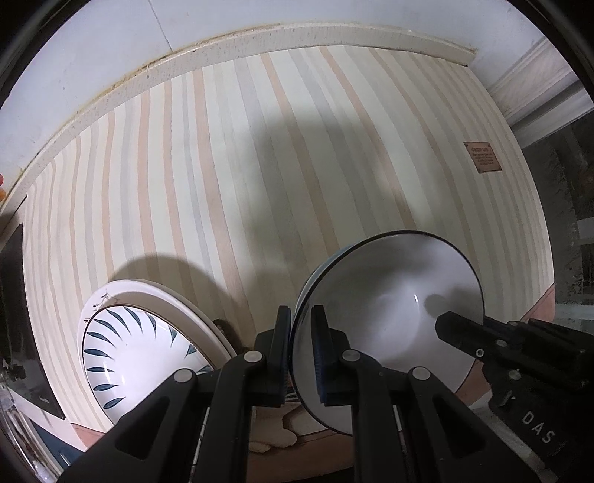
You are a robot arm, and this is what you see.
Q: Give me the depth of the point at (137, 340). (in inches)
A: 6.4 inches
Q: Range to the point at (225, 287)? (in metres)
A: 0.194 metres
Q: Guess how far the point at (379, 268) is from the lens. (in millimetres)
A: 138 millimetres
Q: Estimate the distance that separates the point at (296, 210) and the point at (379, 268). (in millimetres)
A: 96 millimetres
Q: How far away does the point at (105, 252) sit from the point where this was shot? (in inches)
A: 7.4 inches
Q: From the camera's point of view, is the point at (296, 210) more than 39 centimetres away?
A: No
